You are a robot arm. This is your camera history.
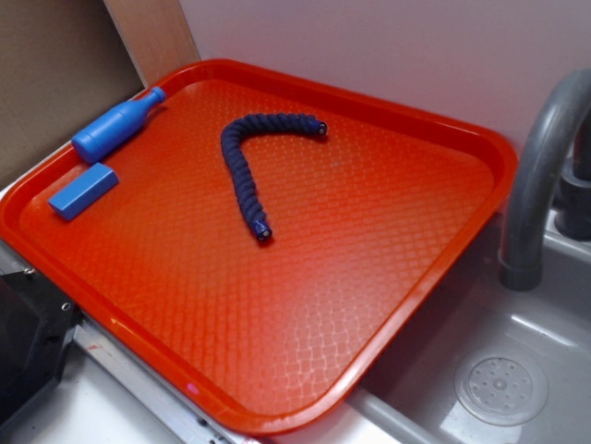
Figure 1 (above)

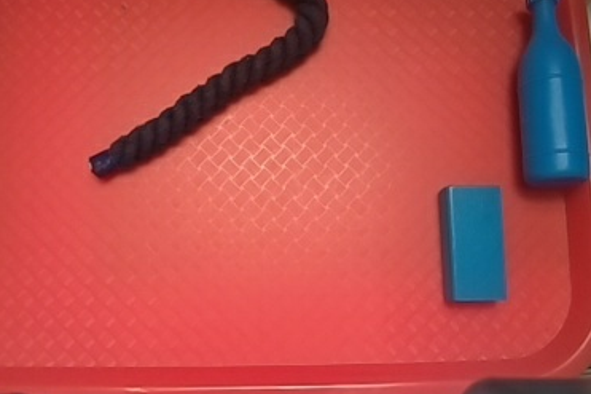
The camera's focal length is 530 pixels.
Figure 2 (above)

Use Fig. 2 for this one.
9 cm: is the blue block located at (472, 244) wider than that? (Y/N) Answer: N
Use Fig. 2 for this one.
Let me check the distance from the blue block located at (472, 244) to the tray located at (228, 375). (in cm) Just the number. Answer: 15.2
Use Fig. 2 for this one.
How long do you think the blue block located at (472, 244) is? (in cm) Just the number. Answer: 6.3
